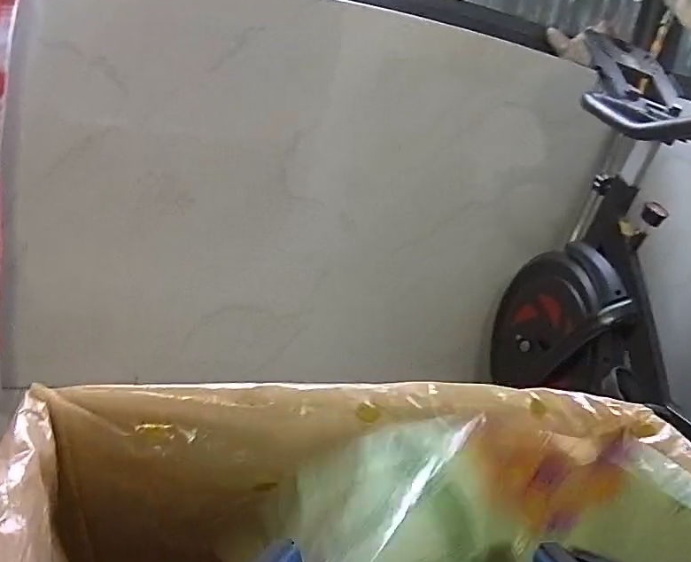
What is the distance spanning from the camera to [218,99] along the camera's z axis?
1.367 meters

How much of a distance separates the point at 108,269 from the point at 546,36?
47.25 inches

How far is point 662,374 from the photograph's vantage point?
1.115 metres

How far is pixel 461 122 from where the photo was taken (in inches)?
59.76

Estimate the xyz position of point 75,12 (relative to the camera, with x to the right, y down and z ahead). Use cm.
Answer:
(-56.9, -58.0, 122.8)

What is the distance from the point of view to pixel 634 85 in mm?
1267

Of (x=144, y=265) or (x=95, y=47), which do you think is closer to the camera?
(x=95, y=47)

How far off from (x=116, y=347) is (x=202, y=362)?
0.697ft

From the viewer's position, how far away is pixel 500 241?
1644mm

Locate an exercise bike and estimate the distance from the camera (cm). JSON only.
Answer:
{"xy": [613, 296], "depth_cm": 122.8}

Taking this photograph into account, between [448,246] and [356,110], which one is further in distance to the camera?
[448,246]

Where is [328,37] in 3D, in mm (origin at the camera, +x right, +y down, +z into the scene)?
(-47, -536, 1380)

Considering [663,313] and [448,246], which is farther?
[448,246]

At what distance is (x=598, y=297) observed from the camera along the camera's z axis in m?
1.267

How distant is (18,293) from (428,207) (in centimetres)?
97.4

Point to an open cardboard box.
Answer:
(143, 473)

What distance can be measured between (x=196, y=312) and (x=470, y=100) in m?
0.805

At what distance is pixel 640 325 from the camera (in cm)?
118.1

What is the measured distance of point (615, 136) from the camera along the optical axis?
160.5 centimetres
